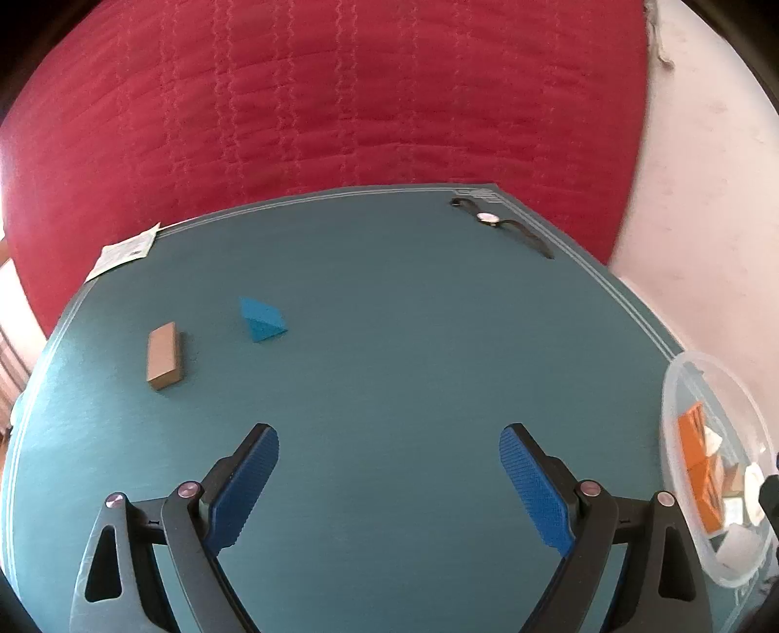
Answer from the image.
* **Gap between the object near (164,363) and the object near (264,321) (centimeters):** 6 centimetres
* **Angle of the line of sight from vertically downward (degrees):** 48°
